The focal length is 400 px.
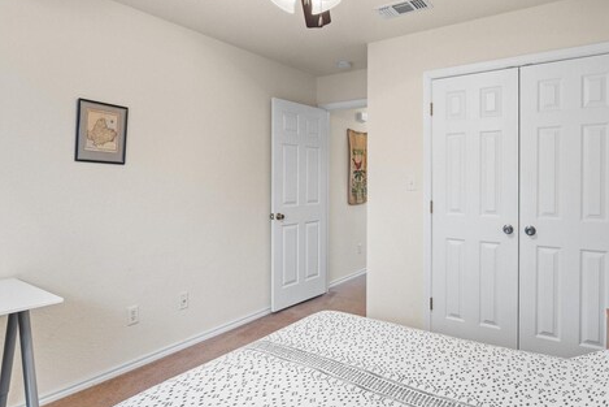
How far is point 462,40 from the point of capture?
283cm

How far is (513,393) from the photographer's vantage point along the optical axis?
1.35 m

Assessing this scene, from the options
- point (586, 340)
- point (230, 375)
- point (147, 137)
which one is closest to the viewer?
point (230, 375)

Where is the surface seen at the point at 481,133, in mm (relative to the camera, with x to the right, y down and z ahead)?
(1264, -503, 2789)

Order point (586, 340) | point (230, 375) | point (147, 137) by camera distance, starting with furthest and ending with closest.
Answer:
point (147, 137), point (586, 340), point (230, 375)

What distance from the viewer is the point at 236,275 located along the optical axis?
365 cm

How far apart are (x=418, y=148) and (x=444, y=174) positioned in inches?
11.2

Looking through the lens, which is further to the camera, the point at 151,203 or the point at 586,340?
the point at 151,203

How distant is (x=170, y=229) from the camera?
3101 millimetres

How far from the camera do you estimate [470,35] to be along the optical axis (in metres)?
2.80

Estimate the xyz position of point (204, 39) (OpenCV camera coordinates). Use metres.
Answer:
(-0.80, -1.32, 3.24)

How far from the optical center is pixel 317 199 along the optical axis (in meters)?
4.38

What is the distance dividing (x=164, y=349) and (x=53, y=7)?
236 centimetres

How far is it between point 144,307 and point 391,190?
79.4 inches

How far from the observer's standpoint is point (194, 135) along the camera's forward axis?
3.22 m

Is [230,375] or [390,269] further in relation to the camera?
[390,269]

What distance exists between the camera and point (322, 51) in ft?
11.6

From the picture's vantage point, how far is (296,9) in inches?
103

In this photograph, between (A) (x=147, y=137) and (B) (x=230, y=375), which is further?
(A) (x=147, y=137)

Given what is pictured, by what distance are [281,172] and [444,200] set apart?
162 cm

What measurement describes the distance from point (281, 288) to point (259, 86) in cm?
193

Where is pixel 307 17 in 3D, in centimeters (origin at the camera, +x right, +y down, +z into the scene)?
(1, -82, 174)

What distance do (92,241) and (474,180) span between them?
2590 millimetres
